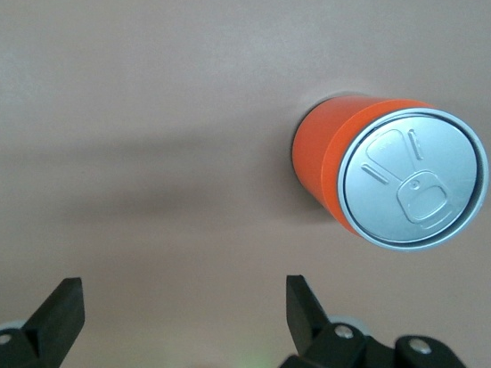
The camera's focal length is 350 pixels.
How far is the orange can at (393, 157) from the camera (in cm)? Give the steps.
Real size: about 16.3 cm
Edges: (356, 233), (422, 101)
Size in the image = sqrt((422 - 356)^2 + (233 - 101)^2) = 148 px
Depth = focal length * real size / size in the image = 350 * 16.3 / 148 = 38.5 cm
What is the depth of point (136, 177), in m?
0.601
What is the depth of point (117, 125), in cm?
58.4
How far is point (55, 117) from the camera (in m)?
0.585
